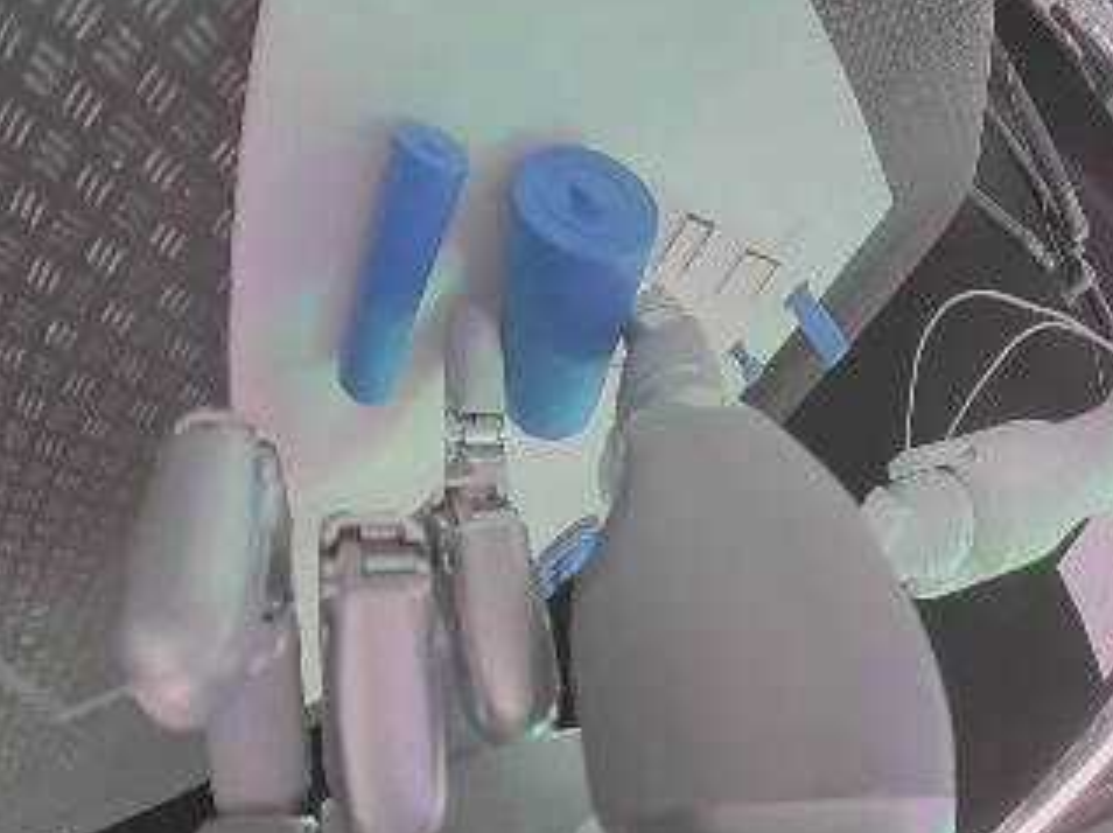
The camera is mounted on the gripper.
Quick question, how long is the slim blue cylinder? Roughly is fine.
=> approximately 2 inches
